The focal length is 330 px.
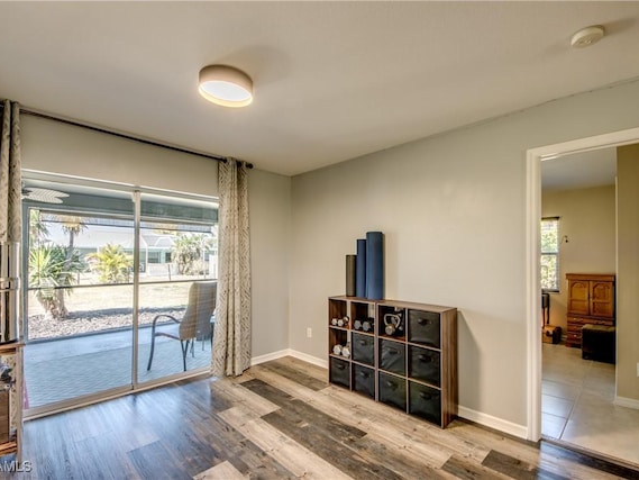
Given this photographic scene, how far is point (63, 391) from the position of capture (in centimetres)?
290

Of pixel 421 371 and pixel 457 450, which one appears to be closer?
pixel 457 450

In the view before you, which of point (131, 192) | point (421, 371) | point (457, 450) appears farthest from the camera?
point (131, 192)

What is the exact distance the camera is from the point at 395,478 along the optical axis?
2062mm

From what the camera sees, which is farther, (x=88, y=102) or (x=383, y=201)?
(x=383, y=201)

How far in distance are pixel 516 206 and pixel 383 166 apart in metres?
1.36

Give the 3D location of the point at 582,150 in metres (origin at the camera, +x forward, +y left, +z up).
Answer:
(2.34, -1.83, 0.63)

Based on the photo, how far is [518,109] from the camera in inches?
101

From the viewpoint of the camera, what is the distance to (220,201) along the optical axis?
379 centimetres

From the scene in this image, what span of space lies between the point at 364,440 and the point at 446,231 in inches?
72.8

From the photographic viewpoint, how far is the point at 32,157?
2.62 metres

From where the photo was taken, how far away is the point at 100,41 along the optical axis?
174 cm

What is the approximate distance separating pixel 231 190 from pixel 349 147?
4.71 feet

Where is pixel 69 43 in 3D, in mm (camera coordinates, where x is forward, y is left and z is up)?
(1748, 1349, 1057)

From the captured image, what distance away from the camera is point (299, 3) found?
1487 mm

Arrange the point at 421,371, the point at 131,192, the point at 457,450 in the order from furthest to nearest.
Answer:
the point at 131,192 > the point at 421,371 > the point at 457,450

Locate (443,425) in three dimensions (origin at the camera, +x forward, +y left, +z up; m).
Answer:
(2.64, -0.98, -1.47)

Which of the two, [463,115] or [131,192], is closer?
[463,115]

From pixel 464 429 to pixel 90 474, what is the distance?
8.67 ft

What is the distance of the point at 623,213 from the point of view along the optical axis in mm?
3181

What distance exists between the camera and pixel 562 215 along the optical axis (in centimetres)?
560

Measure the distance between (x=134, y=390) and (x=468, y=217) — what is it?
11.7ft

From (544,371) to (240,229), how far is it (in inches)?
156
